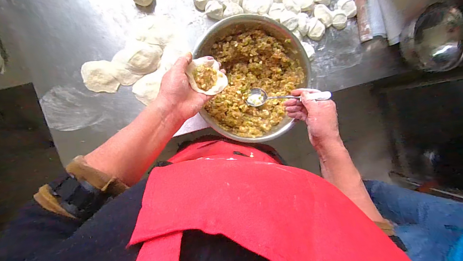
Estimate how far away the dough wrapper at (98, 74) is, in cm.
44.9
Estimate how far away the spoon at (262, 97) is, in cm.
40.9
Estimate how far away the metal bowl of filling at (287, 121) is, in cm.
45.5
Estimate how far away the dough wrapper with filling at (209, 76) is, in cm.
36.2
